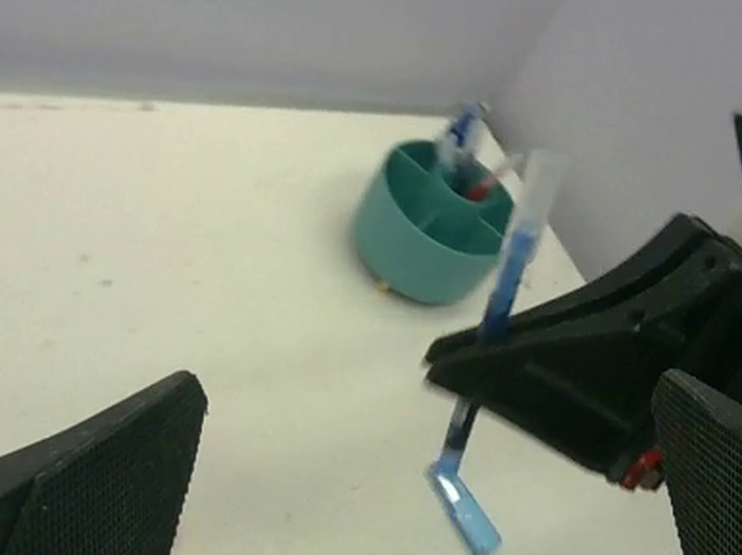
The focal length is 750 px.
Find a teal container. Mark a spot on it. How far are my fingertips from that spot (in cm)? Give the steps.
Where the fingertips would meet: at (420, 429), depth ≈ 14.8 cm
Teal container: at (425, 241), depth ≈ 65.9 cm
Ahead = object depth - fingertip depth = 65.9 - 14.8 = 51.1 cm
Right of the fingertips ≈ -2.3 cm
Down from the fingertips ≈ -8.1 cm
Distance = sqrt(ahead^2 + right^2 + down^2) = sqrt(51.1^2 + (-2.3)^2 + (-8.1)^2) = 51.8 cm
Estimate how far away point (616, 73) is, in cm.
90.5
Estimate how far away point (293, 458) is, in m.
0.576
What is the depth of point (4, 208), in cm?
57.8
